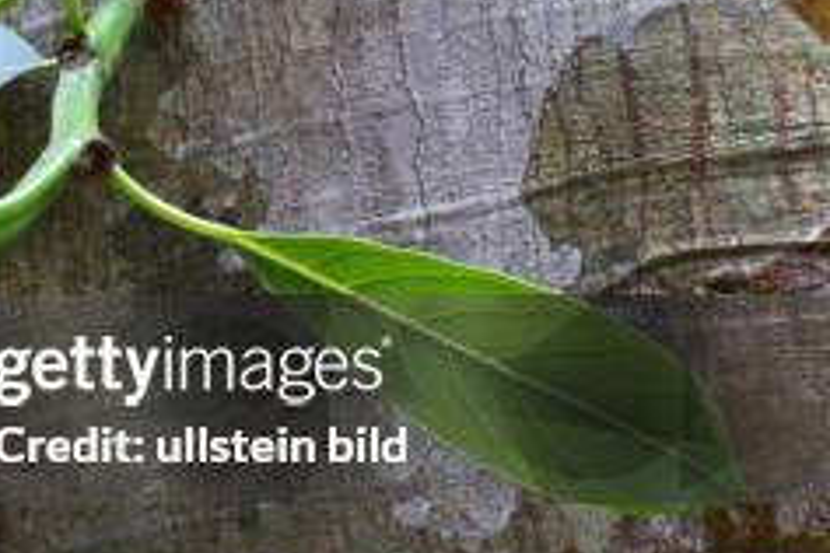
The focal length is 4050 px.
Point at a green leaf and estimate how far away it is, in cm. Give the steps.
Location: (516, 372)
Opposite edges: (222, 232), (740, 484)
Size in pixels = √((740 − 222)² + (484 − 232)²) = 576 px
Physical size ≈ 11.7 cm
Distance = focal length × physical size ÷ size in pixels = 4050 × 11.7 ÷ 576 = 82.3 cm
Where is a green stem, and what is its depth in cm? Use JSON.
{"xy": [29, 187], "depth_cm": 80.5}
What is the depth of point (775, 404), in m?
0.861
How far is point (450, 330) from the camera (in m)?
0.823
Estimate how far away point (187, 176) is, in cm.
90.7
